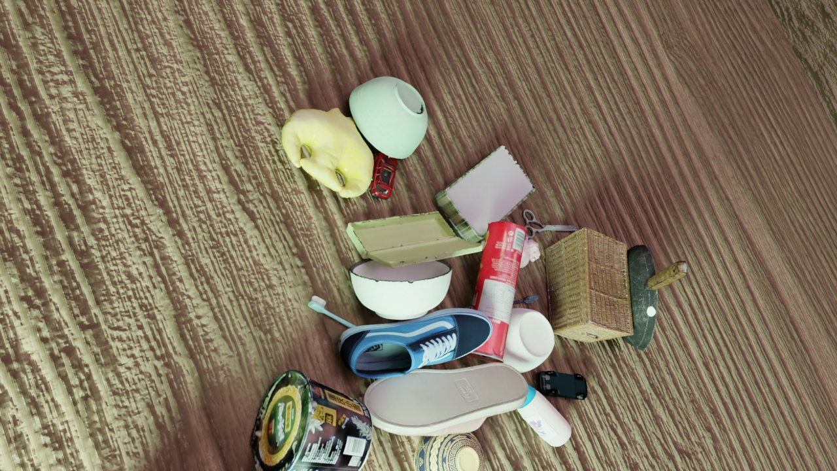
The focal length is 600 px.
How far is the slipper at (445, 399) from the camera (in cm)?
90.5
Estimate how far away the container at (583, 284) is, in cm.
113.7
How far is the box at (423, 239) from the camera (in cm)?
97.0
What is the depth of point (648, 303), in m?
1.07
